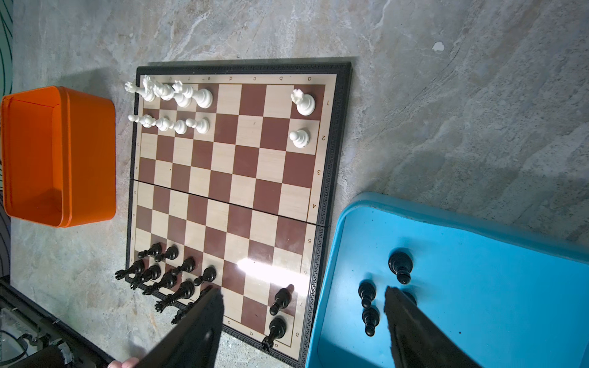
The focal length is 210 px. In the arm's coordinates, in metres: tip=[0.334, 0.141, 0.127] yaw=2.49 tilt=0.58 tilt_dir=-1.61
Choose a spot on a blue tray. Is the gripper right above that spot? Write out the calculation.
Blue tray: pixel (478, 287)
Spot straight below the gripper: (330, 254)
Gap right in the picture ≈ 0.109 m
Gap up in the picture ≈ -0.030 m
Picture right, in the arm's axes = (cos(yaw), sin(yaw)) = (cos(2.49), sin(2.49)) = (-0.795, 0.606)
Picture up, in the arm's axes = (-sin(yaw), cos(yaw)) = (-0.606, -0.795)
Move = gap right × picture right + gap up × picture up = 0.109 × (-0.795, 0.606) + (-0.030) × (-0.606, -0.795) = (-0.068, 0.090) m
Goal = tip + move = (0.334, 0.141) + (-0.068, 0.090) = (0.266, 0.231) m
Distance to move = √((-0.068)² + 0.090²) = 0.113 m
Lined up (within 0.02 m)? 0.113 ≥ 0.02, so no
